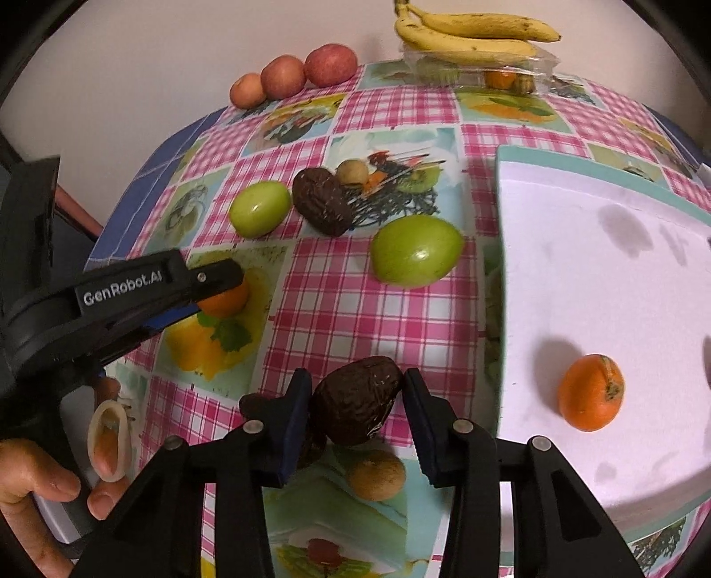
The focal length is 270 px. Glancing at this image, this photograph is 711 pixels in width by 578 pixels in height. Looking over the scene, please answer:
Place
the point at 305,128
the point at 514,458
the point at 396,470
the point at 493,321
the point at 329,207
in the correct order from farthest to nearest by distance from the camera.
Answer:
the point at 305,128, the point at 329,207, the point at 493,321, the point at 396,470, the point at 514,458

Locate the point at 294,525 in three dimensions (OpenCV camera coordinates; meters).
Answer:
(-0.034, 0.125, 0.115)

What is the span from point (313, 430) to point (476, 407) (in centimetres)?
8.0

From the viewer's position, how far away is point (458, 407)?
12.3cm

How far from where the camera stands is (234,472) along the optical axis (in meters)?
0.056

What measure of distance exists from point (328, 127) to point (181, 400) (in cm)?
28.8

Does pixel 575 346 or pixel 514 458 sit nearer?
pixel 514 458

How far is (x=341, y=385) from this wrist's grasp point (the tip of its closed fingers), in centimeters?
2.1

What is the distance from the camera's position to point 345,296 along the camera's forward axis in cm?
16.5

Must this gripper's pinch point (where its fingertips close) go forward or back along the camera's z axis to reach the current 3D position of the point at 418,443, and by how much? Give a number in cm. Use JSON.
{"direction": "back", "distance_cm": 4.3}

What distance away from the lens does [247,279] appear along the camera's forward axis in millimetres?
193

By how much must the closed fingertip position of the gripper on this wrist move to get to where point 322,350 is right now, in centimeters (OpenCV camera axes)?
(-1.9, -1.1, 2.6)

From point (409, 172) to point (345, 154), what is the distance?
0.066m

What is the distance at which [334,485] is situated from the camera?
0.122 metres

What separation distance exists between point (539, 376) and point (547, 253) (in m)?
0.075

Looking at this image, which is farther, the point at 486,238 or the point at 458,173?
the point at 458,173

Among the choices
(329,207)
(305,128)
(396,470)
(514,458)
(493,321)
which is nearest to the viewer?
(514,458)

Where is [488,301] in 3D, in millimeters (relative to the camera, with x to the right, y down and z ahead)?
(75, -2, 139)

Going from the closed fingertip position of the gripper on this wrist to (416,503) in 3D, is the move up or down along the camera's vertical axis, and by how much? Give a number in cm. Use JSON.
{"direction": "down", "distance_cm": 6.3}

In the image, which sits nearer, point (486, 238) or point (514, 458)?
point (514, 458)

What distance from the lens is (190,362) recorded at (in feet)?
0.590

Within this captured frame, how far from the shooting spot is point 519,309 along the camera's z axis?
0.129 metres

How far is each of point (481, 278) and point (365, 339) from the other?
3.00 inches

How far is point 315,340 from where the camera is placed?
0.521 feet

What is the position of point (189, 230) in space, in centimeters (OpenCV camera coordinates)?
(-17.9, -8.1, 24.8)

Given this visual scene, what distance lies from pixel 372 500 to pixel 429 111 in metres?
0.306

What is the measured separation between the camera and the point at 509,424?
10.9 centimetres
